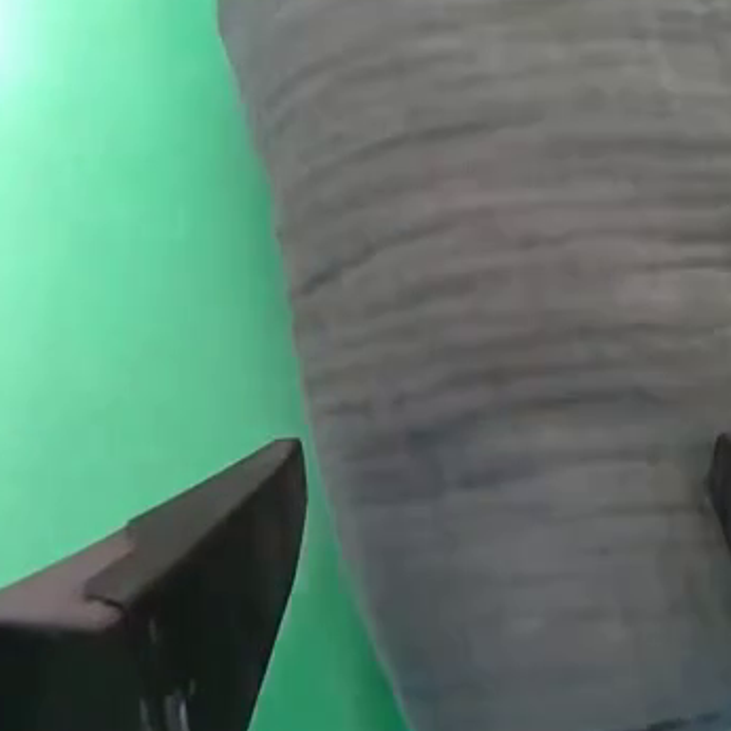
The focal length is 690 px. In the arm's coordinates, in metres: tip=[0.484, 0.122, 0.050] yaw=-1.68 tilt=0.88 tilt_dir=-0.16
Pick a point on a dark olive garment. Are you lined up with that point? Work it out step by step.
Dark olive garment: pixel (613, 366)
Spot straight below the gripper: (506, 477)
Gap right in the image ≈ 0.017 m
Gap up in the image ≈ 0.016 m
Image right, in the arm's axes = (cos(yaw), sin(yaw)) = (cos(-1.68), sin(-1.68)) = (-0.109, -0.994)
Image up, in the arm's axes = (-sin(yaw), cos(yaw)) = (0.994, -0.109)
Move = gap right × image right + gap up × image up = 0.017 × (-0.109, -0.994) + 0.016 × (0.994, -0.109) = (0.014, -0.019) m
Target = tip + move = (0.484, 0.122) + (0.014, -0.019) = (0.498, 0.103) m
Length of the move = √(0.014² + (-0.019)²) = 0.024 m
Lined up (within 0.02 m)? 0.024 ≥ 0.02, so no
